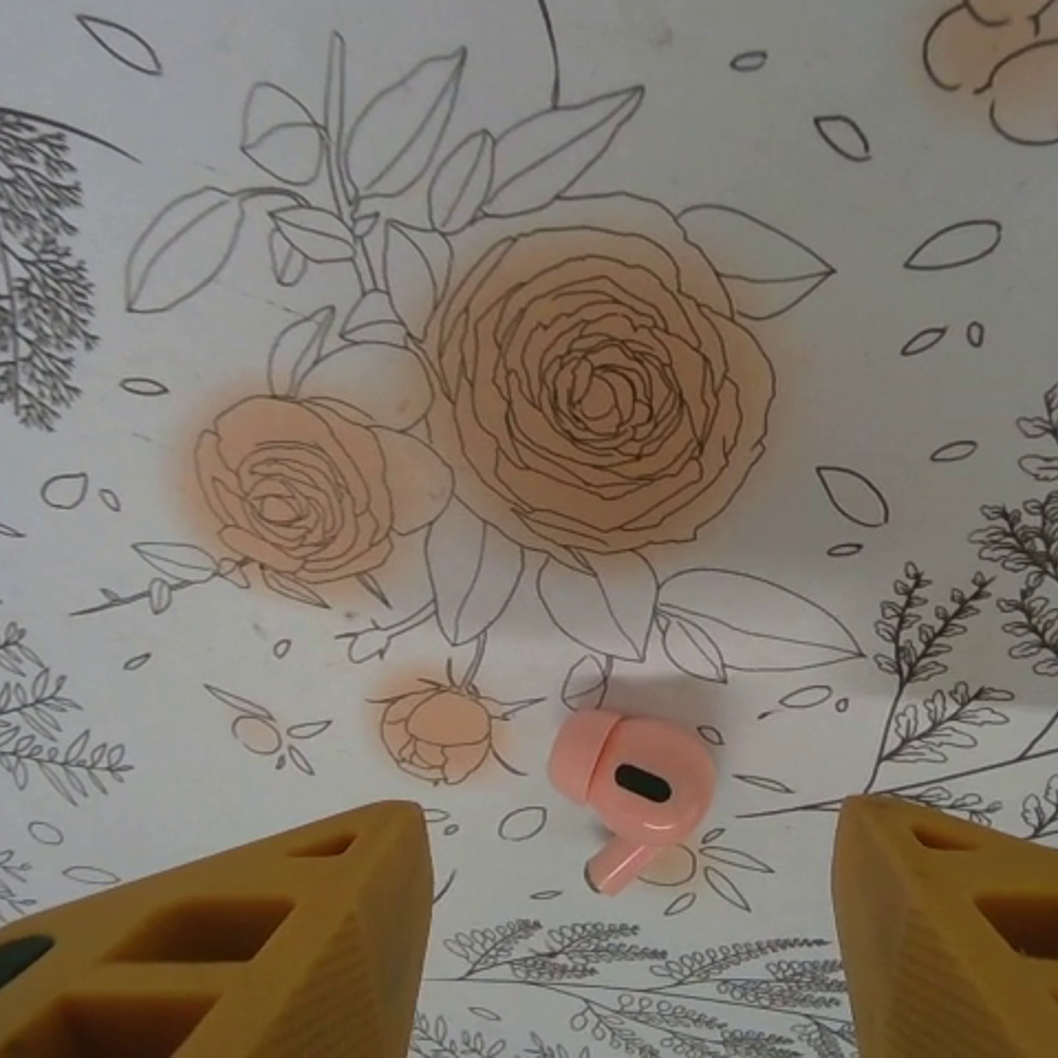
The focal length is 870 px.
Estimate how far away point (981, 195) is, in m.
0.08
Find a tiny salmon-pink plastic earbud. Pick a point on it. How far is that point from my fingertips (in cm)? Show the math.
Where the fingertips would meet: at (633, 843), depth ≈ 9.4 cm
Tiny salmon-pink plastic earbud: at (638, 770), depth ≈ 11.1 cm
Ahead = object depth - fingertip depth = 11.1 - 9.4 = 1.7 cm
Right of the fingertips ≈ 0.1 cm
Down from the fingertips ≈ -0.3 cm
Distance = sqrt(ahead^2 + right^2 + down^2) = sqrt(1.7^2 + 0.1^2 + (-0.3)^2) = 1.7 cm
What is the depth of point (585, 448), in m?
0.10
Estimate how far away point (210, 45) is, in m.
0.09
